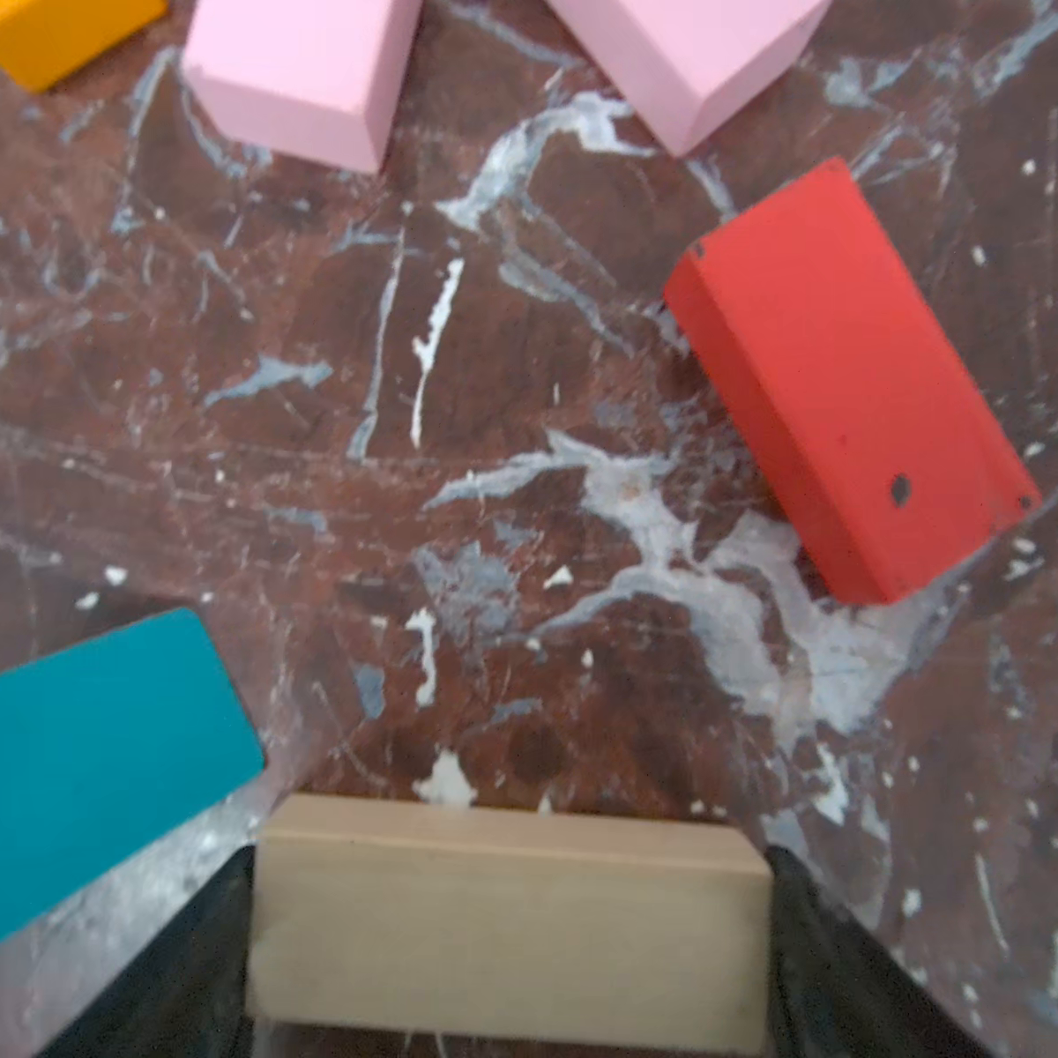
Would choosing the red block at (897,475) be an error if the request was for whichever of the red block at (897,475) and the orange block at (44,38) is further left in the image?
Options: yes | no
yes
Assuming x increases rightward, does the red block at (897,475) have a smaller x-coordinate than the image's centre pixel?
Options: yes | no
no
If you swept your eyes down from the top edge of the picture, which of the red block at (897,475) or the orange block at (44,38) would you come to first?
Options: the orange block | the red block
the orange block
